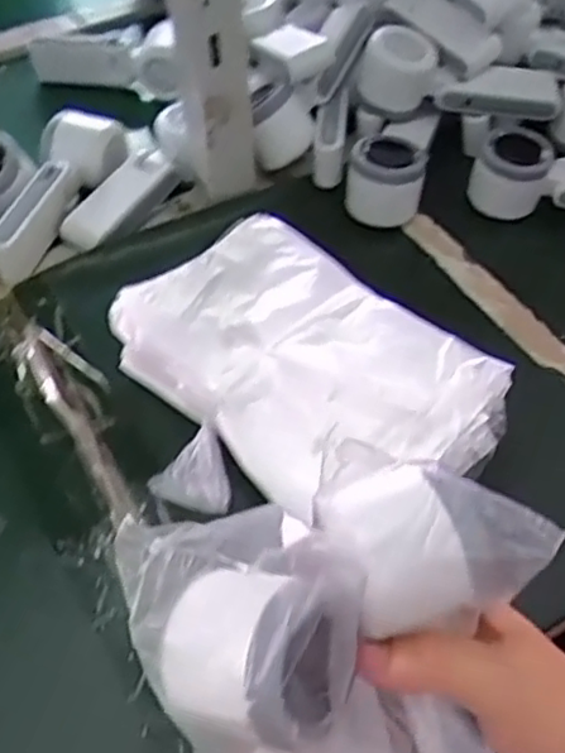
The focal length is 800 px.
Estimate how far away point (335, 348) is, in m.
0.49
